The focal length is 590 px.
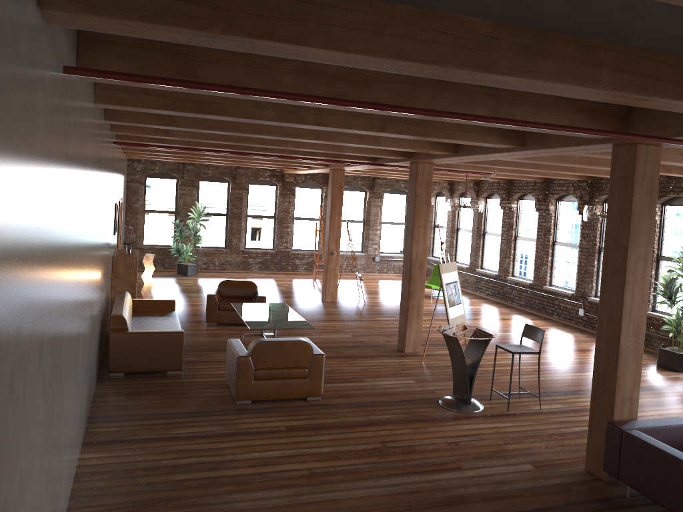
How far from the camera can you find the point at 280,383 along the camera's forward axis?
690 cm

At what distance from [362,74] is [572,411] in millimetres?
5190

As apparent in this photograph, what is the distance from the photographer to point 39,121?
2537 millimetres

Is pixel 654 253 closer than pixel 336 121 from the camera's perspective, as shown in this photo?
No

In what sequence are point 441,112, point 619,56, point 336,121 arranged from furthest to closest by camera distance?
point 336,121 → point 441,112 → point 619,56

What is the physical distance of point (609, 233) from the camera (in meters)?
5.48

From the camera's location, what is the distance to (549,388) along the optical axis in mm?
8134

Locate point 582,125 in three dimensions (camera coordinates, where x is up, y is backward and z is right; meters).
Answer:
(0.88, -5.01, 2.05)

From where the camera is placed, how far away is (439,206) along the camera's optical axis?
750 inches

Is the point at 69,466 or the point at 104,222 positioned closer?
the point at 69,466

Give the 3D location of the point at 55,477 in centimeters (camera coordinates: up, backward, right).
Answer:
(-153, -363, -176)

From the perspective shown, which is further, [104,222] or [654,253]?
[654,253]

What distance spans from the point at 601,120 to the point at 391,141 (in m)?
3.01

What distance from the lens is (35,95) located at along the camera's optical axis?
2434mm

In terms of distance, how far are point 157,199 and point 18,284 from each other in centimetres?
1549

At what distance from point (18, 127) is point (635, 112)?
4771 mm

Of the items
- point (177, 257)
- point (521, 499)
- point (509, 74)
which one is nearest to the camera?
point (509, 74)

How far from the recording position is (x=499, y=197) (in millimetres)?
15812

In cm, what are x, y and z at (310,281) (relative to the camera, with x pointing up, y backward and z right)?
(-151, -1683, -88)

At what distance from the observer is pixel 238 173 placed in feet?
57.2

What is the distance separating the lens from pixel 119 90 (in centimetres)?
520

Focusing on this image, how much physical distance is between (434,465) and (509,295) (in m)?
10.0

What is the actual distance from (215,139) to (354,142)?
7.05 feet
